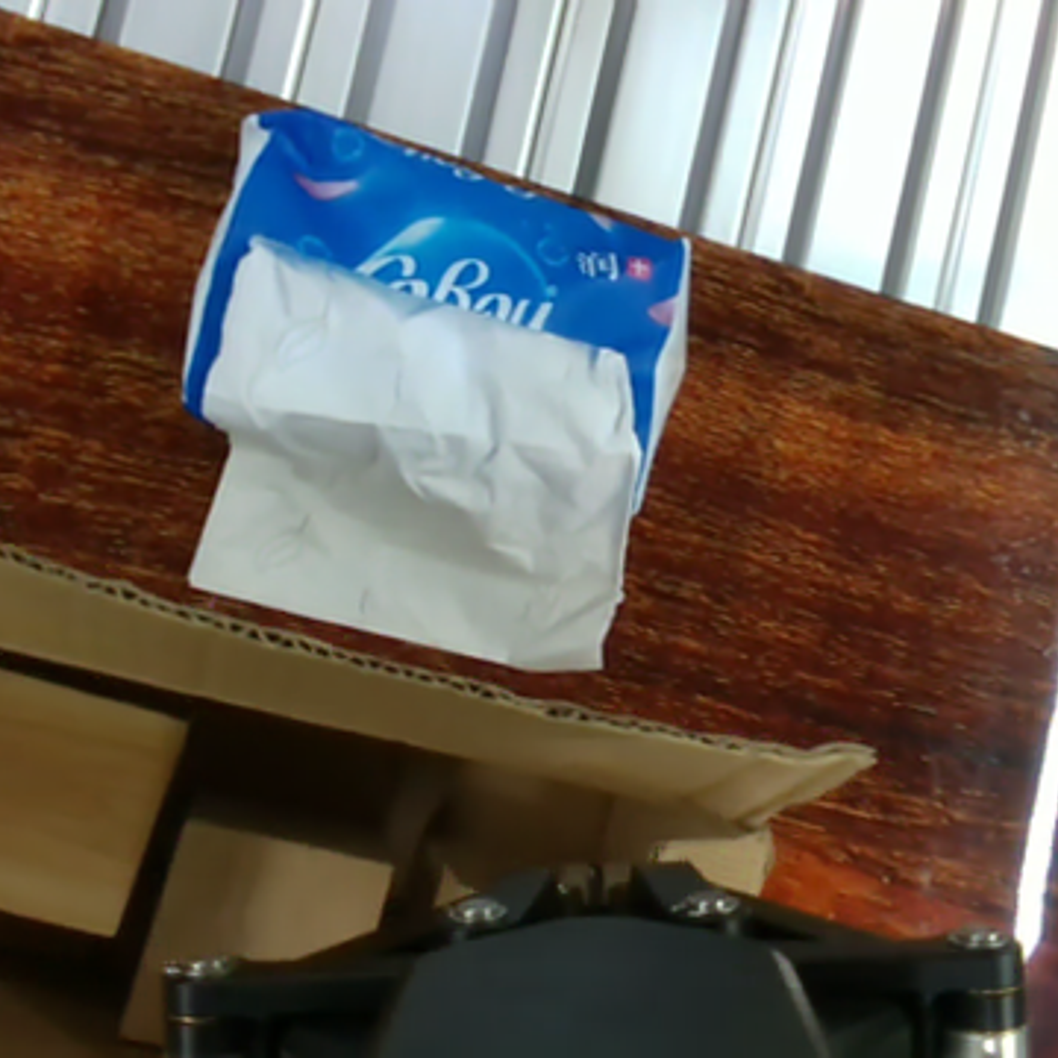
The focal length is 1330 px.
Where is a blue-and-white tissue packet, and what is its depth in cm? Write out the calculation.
Pixel: (436, 342)
Endpoints: (191, 332), (650, 460)
Size in the image = sqrt((650 - 191)**2 + (460 - 332)**2) = 477 px
Actual size ~ 14.1 cm
Depth = focal length * actual size / size in the image = 1330 * 14.1 / 477 = 39.3 cm
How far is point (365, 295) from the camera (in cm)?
39.5
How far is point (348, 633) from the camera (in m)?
0.44
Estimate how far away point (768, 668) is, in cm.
47.8
